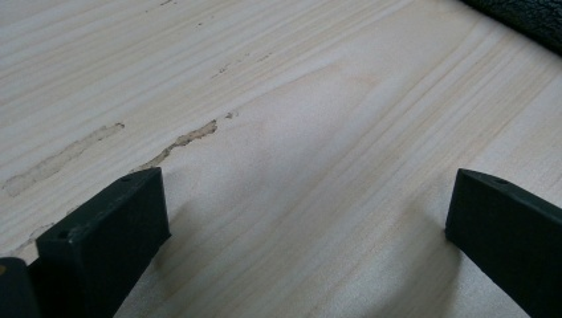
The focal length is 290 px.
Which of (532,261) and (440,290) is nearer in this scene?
(532,261)

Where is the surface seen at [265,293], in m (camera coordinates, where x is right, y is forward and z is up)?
(-0.005, 0.089, -0.042)

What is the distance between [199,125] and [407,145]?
0.083m

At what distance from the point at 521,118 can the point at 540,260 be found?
0.269ft

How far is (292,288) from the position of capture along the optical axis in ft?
0.295

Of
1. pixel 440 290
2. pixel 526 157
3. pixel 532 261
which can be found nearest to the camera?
pixel 532 261

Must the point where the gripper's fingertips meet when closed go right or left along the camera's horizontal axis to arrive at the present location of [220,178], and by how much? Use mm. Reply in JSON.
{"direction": "left", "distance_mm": 32}

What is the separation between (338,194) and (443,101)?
0.064 meters

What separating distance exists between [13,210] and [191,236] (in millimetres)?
65

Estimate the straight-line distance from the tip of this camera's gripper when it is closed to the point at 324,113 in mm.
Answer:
28

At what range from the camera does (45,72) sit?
0.130 metres

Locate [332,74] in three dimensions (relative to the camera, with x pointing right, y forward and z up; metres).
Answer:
(0.023, 0.128, 0.038)

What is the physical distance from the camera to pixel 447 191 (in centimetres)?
10.4

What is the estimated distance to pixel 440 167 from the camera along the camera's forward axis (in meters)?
0.108

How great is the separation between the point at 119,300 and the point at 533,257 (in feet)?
0.299

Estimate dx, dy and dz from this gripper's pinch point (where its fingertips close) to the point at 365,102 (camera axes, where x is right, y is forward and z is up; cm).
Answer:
(2.6, 0.8, 3.1)

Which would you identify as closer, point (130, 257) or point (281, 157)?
point (130, 257)

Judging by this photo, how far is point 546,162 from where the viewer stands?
109 mm

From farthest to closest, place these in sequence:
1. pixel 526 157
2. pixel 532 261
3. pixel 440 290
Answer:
pixel 526 157
pixel 440 290
pixel 532 261

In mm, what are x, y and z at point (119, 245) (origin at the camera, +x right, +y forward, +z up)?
(-36, 64, -19)

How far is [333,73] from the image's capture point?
12.9 cm

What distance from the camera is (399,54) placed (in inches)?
5.26

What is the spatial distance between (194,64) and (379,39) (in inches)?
3.50

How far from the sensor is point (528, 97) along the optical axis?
12.3 cm

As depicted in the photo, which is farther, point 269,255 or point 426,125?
point 426,125

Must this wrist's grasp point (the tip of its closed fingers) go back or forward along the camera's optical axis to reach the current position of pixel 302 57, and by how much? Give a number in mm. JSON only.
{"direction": "forward", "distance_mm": 19}

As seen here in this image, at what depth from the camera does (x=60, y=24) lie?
0.473 feet
